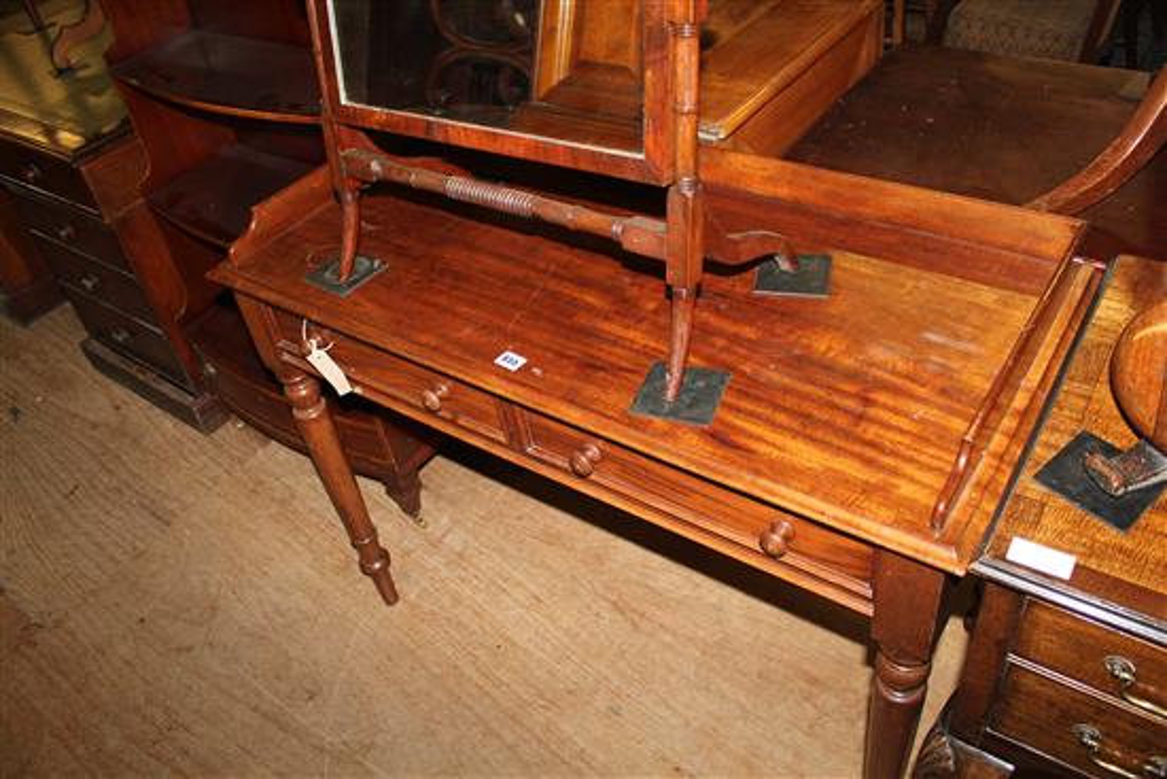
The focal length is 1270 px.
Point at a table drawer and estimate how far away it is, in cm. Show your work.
Pixel: (699, 506)
Endpoints: (516, 417), (868, 574)
Apparent size = √((868 - 516)² + (574 - 417)²) = 385 px
Real size ≈ 44.3 cm
Distance from the camera = focal length · real size / apparent size = 1270 · 44.3 / 385 = 146.1 cm
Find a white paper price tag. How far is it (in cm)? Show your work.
Pixel: (1040, 557)
Endpoints: (1008, 548), (1072, 569)
Apparent size = √((1072 - 1008)² + (569 - 548)²) = 67 px
Real size ≈ 6.6 cm
Distance from the camera = focal length · real size / apparent size = 1270 · 6.6 / 67 = 125.1 cm
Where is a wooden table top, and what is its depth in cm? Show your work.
Pixel: (792, 361)
Endpoints: (238, 247), (1015, 438)
Apparent size = √((1015 - 238)² + (438 - 247)²) = 800 px
Real size ≈ 93.8 cm
Distance from the camera = focal length · real size / apparent size = 1270 · 93.8 / 800 = 148.9 cm
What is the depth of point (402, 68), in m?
1.586
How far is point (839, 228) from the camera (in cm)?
160.8
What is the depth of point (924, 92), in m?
2.099
